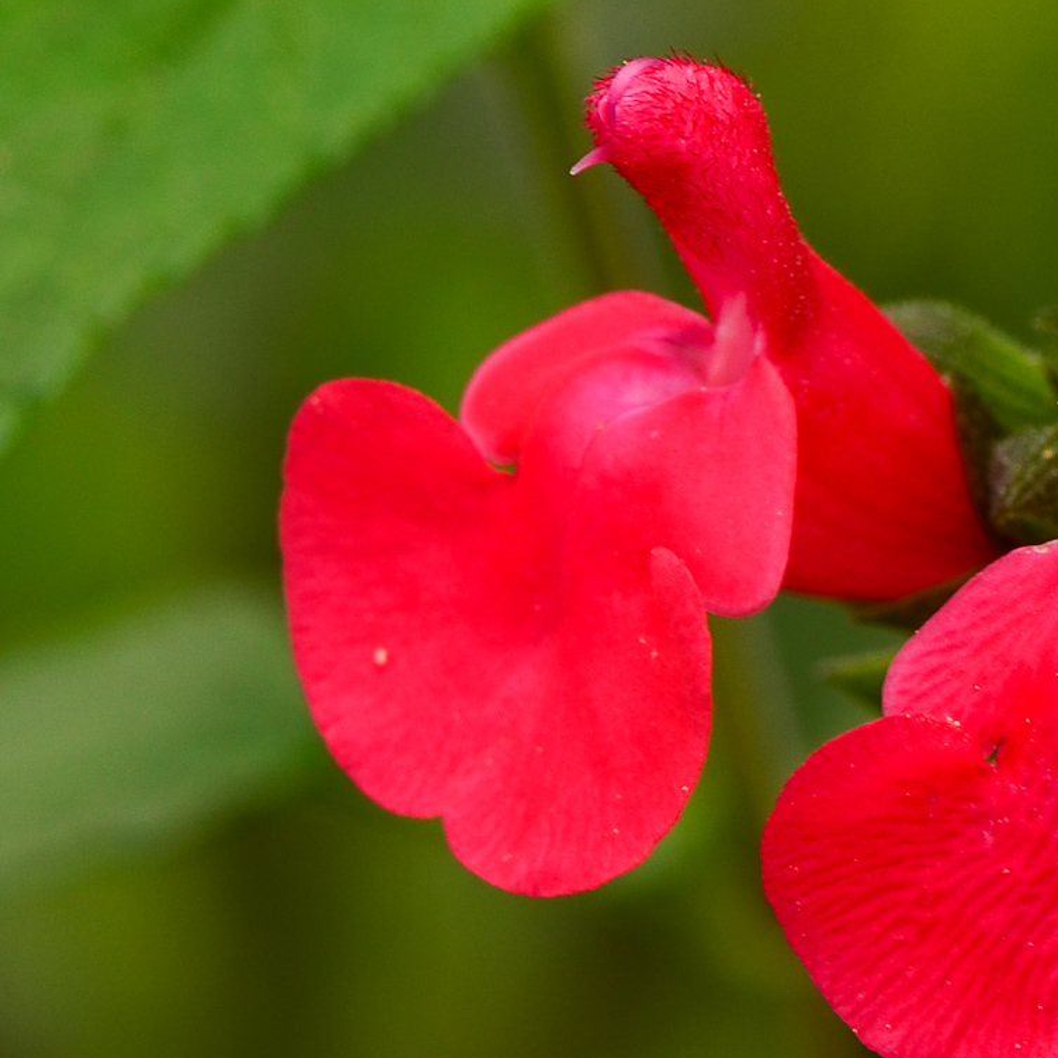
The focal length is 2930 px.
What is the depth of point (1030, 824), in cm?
8.8
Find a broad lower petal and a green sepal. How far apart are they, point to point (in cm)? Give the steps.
Broad lower petal: pixel (484, 648), depth ≈ 9.8 cm
Green sepal: pixel (1009, 415), depth ≈ 10.5 cm
Offset across the image ≈ 2.0 cm
Depth offset = 10.5 − 9.8 = 0.7 cm
Total distance = √(offset across the image² + depth offset²) = √(2.0² + 0.7²) = 2.1 cm
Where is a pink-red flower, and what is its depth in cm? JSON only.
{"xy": [607, 510], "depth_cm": 9.6}
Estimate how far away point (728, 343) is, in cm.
10.1
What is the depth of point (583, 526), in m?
0.097
